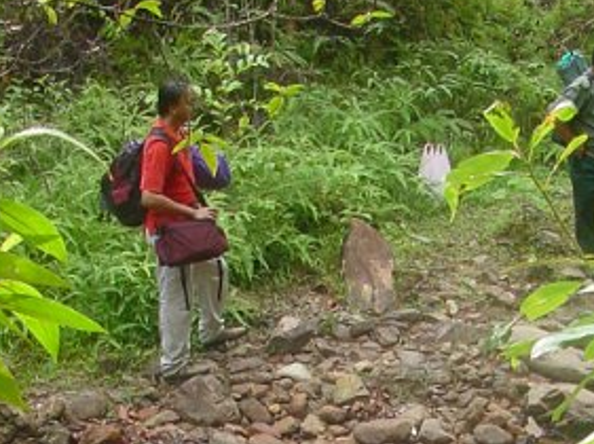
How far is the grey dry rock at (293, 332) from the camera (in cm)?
814.1
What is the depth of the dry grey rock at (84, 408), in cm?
726.6
